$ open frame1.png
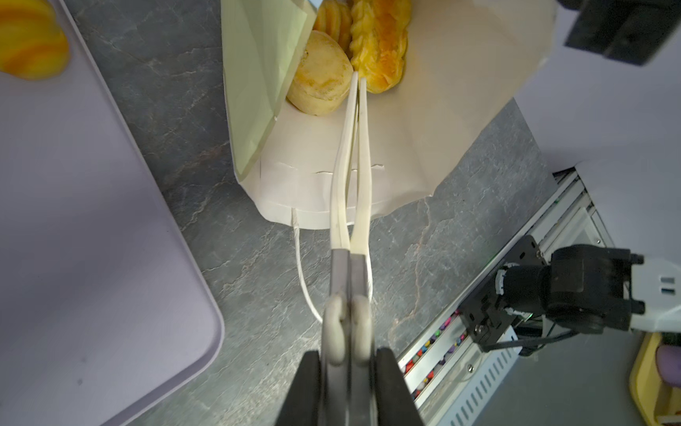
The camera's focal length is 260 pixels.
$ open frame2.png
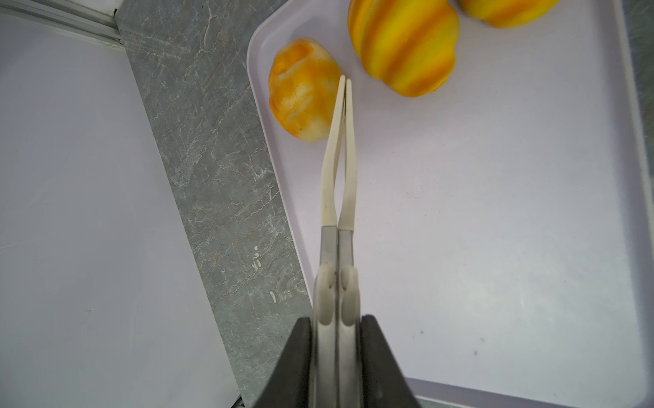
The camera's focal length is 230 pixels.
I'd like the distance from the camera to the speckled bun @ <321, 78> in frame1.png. 0.269 meters
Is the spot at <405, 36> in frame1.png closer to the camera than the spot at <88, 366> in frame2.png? yes
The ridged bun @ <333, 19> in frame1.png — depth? 0.287 meters
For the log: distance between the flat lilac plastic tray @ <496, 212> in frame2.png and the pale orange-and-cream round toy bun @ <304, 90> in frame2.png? 0.176 meters
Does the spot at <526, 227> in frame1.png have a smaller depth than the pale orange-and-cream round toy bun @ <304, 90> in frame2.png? no
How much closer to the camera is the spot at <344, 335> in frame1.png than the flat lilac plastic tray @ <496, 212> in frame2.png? 0.093 meters
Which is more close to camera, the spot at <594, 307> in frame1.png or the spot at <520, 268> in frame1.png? the spot at <594, 307> in frame1.png
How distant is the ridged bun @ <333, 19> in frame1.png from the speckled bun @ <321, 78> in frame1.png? 0.071 meters
